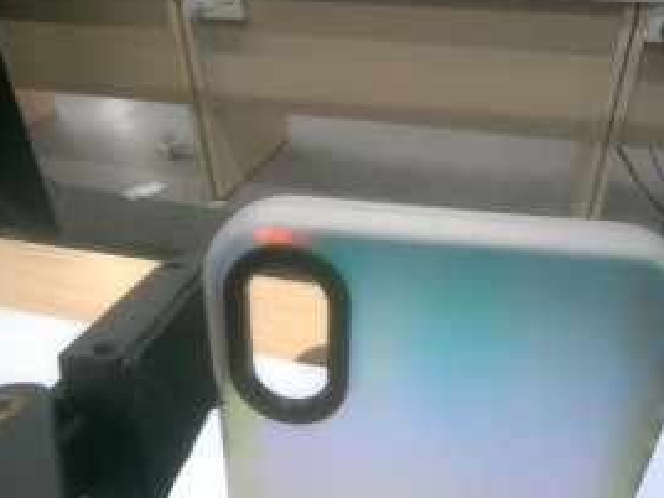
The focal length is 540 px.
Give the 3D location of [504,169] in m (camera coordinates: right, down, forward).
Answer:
(0.653, -0.300, 1.983)

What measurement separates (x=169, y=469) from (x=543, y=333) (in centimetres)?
5.7

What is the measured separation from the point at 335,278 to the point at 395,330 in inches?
0.46

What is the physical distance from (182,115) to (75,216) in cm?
89.3

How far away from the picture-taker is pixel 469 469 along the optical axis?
8.7 cm

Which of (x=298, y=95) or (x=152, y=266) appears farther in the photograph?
(x=298, y=95)

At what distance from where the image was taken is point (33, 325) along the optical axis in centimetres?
37.8

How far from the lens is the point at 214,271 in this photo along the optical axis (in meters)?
0.079

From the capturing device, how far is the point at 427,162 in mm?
2059

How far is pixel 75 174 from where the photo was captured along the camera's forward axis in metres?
2.091

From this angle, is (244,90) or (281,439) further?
(244,90)

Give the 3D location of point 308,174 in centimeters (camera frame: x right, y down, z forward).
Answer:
(-8.2, -27.6, 200.7)

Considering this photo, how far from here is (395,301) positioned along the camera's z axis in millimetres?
76

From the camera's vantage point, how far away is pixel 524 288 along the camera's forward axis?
7.2 centimetres

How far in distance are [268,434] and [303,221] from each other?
0.126 ft

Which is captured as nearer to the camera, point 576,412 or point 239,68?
point 576,412

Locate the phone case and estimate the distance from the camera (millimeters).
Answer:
[452, 377], 80 millimeters

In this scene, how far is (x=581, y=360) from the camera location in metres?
0.075
